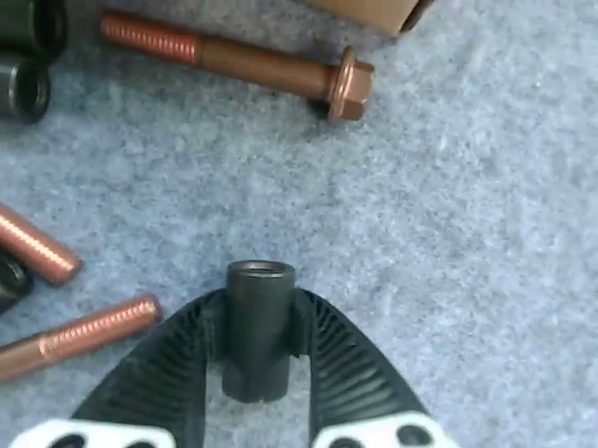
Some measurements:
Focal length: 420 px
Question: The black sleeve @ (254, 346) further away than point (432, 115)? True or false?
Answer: False.

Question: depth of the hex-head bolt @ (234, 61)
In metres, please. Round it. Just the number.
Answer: 0.12

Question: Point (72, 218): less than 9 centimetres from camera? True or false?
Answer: False.

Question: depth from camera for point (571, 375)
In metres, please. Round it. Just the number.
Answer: 0.14

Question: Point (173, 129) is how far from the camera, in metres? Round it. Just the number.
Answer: 0.13

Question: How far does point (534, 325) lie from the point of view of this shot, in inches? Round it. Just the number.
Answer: 5

